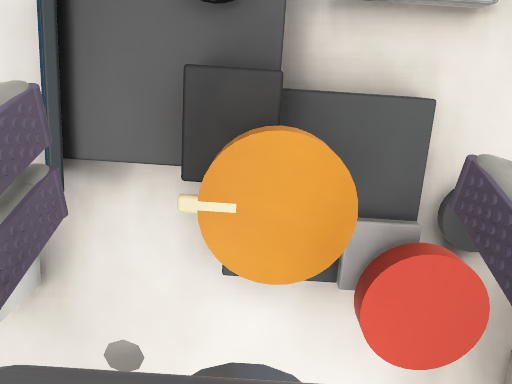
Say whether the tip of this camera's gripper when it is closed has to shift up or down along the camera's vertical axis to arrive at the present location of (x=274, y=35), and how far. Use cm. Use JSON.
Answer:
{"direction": "up", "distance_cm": 8.1}

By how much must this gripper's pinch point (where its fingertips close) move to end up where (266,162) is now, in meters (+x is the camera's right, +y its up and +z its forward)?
(0.004, 0.005, 0.054)

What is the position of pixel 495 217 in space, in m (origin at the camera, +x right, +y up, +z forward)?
(0.060, -0.006, 0.110)

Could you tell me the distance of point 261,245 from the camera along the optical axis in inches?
7.69

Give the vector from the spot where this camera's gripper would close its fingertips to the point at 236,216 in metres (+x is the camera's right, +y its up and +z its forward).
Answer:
(-0.009, -0.018, 0.060)

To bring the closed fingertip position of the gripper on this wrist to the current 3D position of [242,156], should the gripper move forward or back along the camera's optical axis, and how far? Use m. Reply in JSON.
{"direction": "forward", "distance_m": 0.053}

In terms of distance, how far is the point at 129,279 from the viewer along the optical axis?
34.8 cm

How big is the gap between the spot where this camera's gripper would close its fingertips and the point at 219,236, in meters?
0.07

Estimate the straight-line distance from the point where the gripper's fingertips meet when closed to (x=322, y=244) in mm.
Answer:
75

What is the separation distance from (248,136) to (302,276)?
2.66 inches

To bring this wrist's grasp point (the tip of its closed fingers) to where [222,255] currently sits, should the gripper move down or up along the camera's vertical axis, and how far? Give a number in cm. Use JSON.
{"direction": "down", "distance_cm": 3.6}

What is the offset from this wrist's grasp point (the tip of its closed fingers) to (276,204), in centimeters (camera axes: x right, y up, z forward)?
(0.9, -1.3, 5.8)

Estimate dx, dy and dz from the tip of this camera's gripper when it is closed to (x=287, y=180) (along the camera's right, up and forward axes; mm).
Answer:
(13, -3, 55)

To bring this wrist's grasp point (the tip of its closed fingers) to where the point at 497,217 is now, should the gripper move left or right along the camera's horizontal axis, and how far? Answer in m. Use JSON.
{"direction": "right", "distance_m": 0.060}

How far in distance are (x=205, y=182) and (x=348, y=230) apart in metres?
0.07

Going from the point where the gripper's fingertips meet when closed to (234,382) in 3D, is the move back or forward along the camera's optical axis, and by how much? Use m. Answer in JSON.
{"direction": "back", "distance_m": 0.109}

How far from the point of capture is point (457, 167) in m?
0.32

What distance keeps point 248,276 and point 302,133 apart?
0.07 m

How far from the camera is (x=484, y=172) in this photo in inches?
4.68

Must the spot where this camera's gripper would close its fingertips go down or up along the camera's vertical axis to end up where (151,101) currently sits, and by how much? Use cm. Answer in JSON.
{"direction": "up", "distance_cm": 4.6}
